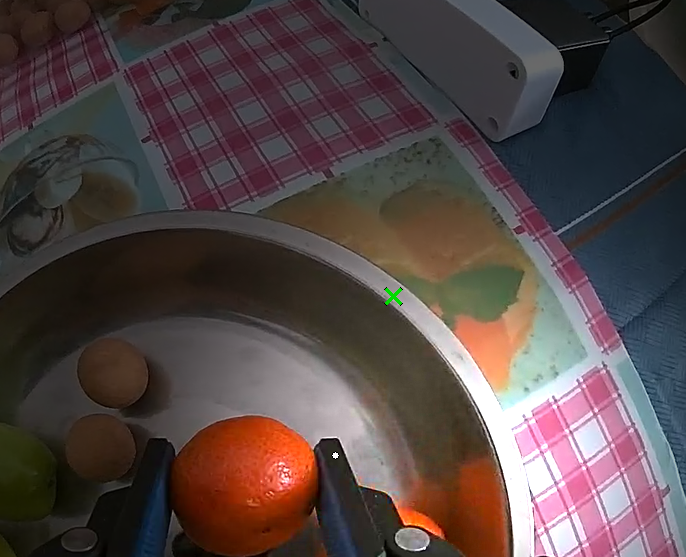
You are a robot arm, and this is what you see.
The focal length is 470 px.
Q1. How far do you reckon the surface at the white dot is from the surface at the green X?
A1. 5.2 centimetres

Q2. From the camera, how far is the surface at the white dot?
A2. 10.2 centimetres

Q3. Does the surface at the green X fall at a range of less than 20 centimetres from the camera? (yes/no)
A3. yes

